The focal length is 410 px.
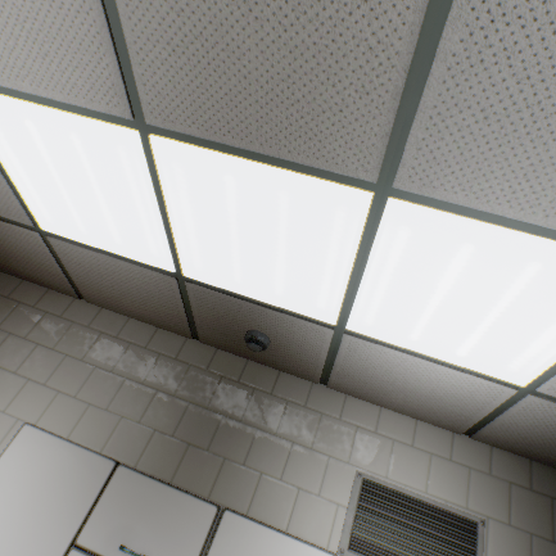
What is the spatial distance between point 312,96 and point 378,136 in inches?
9.8

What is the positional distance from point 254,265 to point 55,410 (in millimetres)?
1798

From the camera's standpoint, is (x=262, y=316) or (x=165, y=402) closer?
(x=262, y=316)

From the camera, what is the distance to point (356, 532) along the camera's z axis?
93.8 inches

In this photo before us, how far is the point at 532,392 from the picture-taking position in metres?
2.13

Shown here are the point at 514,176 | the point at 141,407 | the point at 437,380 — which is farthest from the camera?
the point at 141,407

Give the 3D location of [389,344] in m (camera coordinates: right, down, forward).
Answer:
(0.62, 0.37, 2.26)

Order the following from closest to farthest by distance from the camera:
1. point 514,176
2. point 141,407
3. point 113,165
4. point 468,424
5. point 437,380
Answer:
point 514,176, point 113,165, point 437,380, point 468,424, point 141,407

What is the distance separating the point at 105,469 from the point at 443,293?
192 cm

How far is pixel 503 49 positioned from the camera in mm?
1049

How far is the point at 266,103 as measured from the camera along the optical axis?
1.40 metres

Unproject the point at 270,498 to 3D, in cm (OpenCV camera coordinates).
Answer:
(-5, 134, 249)

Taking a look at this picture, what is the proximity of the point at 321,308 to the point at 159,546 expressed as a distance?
1403 millimetres

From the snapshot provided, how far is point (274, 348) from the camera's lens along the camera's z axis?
109 inches

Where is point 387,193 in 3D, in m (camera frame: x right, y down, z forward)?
(0.40, -0.31, 1.52)

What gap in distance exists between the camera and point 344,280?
77.2 inches

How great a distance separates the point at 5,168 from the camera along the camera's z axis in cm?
226

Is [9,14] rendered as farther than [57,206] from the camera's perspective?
No

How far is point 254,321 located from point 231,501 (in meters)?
1.09

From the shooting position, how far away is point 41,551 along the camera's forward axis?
1.94 meters

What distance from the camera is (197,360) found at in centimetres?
302

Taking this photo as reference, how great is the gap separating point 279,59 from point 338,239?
0.75 m

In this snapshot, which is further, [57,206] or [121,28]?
[57,206]
